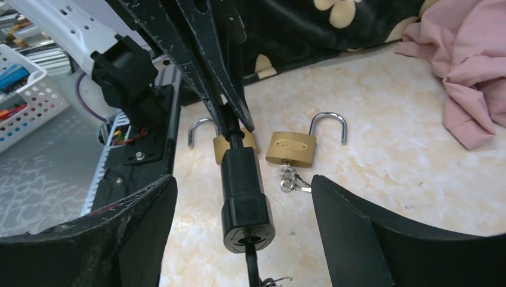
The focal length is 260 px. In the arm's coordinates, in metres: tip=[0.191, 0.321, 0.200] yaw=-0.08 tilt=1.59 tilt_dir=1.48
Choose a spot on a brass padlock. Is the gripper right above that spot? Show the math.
Brass padlock: at (292, 146)
Going straight down, the gripper lands at: (246, 180)
Offset right in the picture: about 0.040 m
Offset up in the picture: about 0.164 m
Picture right, in the arm's axes = (cos(yaw), sin(yaw)) = (cos(-0.08), sin(-0.08)) = (0.997, -0.080)
Picture up, in the arm's axes = (-sin(yaw), cos(yaw)) = (0.080, 0.997)
Move = offset right * picture right + offset up * picture up = 0.040 * (0.997, -0.080) + 0.164 * (0.080, 0.997) = (0.053, 0.160) m
Goal = tip + move = (0.191, 0.321) + (0.053, 0.160) = (0.244, 0.481) m
Length of the move = sqrt(0.053^2 + 0.160^2) = 0.169 m
Lined up (within 0.02 m)? 0.169 >= 0.02, so no
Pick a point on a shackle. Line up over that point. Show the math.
Shackle: at (327, 113)
Going straight down, the gripper lands at: (246, 180)
Offset right in the picture: about 0.105 m
Offset up in the picture: about 0.232 m
Picture right, in the arm's axes = (cos(yaw), sin(yaw)) = (cos(-0.08), sin(-0.08)) = (0.997, -0.080)
Picture up, in the arm's axes = (-sin(yaw), cos(yaw)) = (0.080, 0.997)
Move = offset right * picture right + offset up * picture up = 0.105 * (0.997, -0.080) + 0.232 * (0.080, 0.997) = (0.123, 0.223) m
Goal = tip + move = (0.191, 0.321) + (0.123, 0.223) = (0.314, 0.544) m
Length of the move = sqrt(0.123^2 + 0.223^2) = 0.255 m
Lined up before the move (within 0.02 m)? 0.255 >= 0.02, so no
